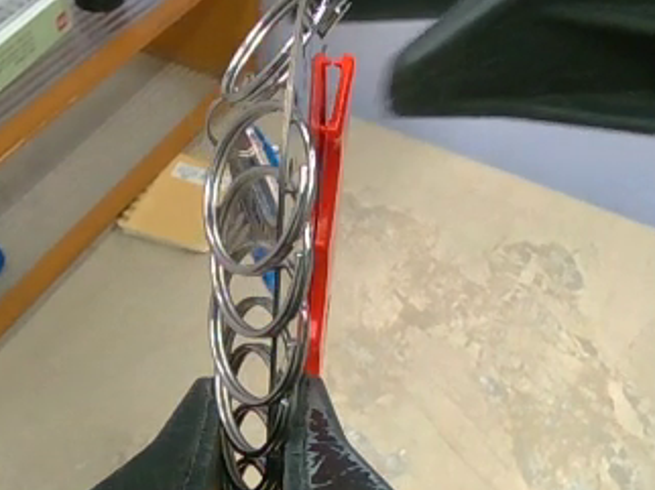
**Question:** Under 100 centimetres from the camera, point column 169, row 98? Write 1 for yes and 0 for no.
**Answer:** 1

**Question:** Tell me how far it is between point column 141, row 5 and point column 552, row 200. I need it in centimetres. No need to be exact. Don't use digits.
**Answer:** forty-two centimetres

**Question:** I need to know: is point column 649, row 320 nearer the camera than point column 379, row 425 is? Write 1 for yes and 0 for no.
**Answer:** 0

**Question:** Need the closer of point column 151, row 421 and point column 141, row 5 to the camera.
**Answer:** point column 151, row 421

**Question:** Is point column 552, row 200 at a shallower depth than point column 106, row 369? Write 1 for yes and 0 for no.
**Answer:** 0

